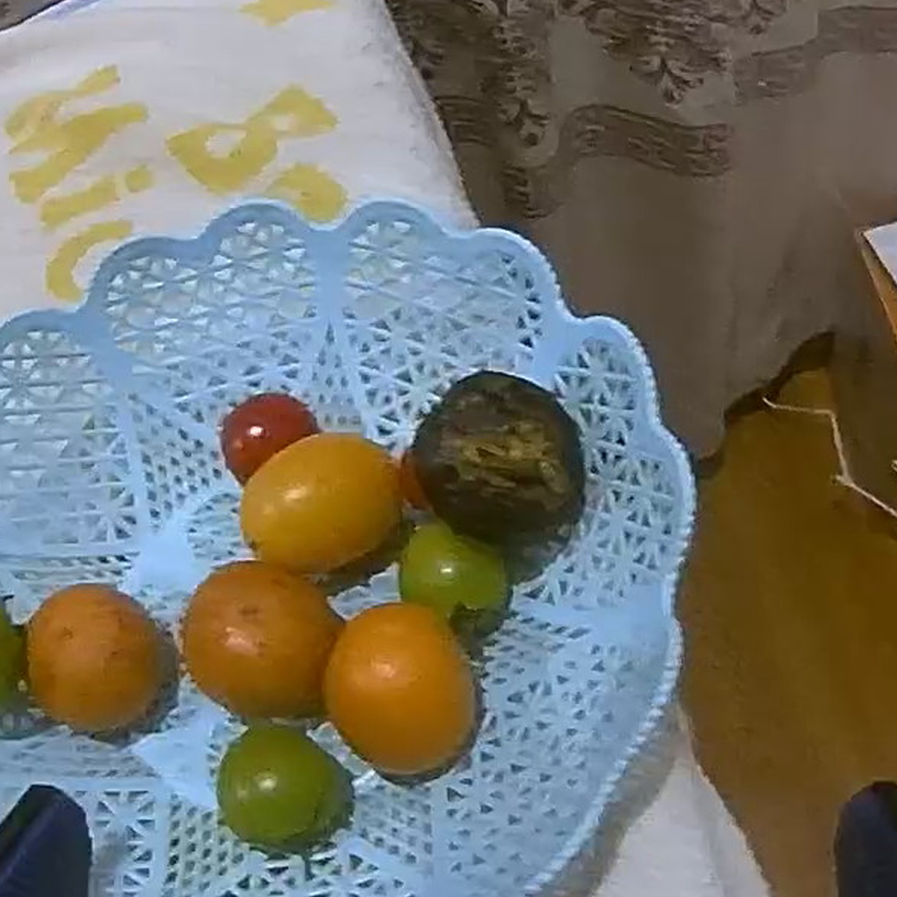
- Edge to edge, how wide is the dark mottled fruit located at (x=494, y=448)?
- 0.037 m.
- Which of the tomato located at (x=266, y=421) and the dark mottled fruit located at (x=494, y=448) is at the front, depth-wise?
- The dark mottled fruit.
